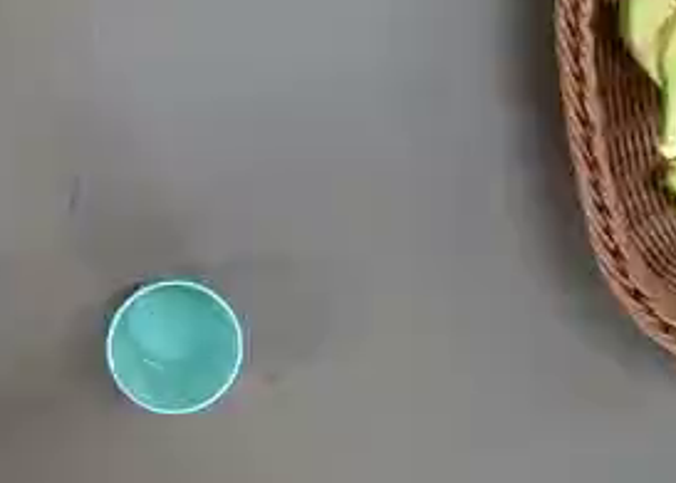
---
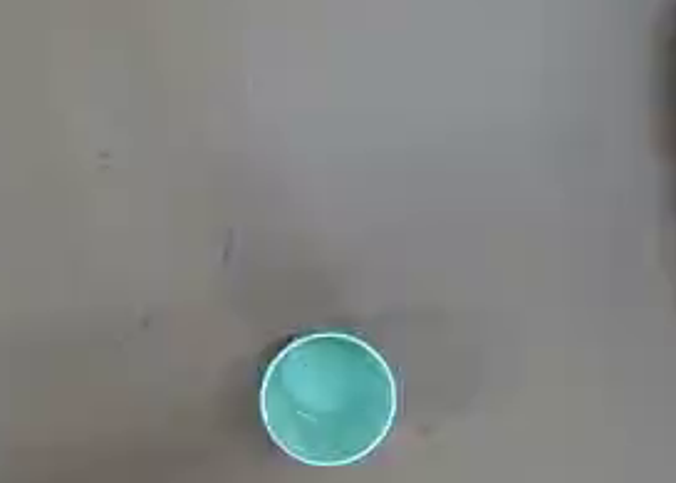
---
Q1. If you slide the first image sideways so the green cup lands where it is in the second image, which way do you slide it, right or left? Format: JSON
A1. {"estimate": "right"}

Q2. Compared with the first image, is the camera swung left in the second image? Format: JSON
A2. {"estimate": "yes"}

